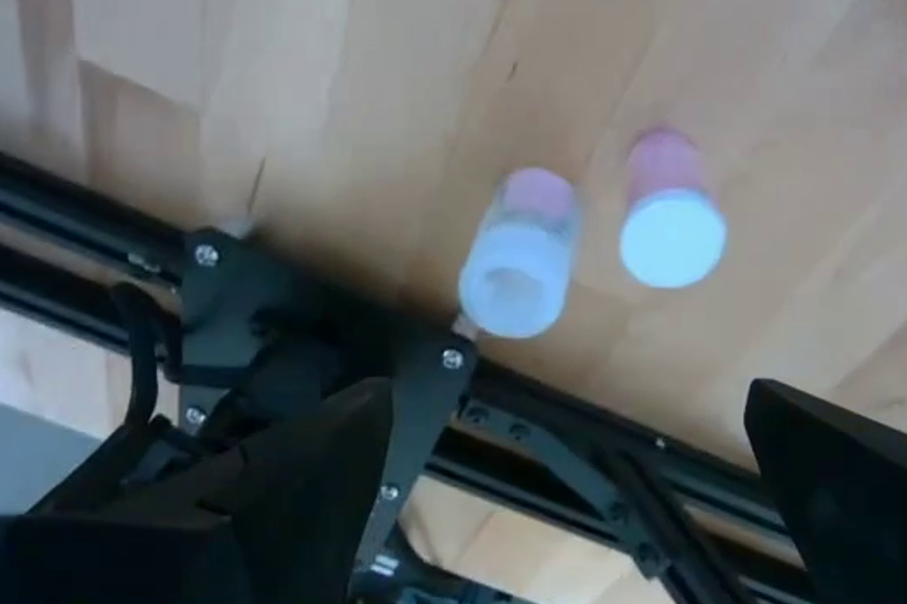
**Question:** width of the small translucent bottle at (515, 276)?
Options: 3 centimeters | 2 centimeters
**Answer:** 3 centimeters

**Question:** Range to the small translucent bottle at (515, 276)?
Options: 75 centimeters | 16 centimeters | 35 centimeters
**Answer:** 16 centimeters

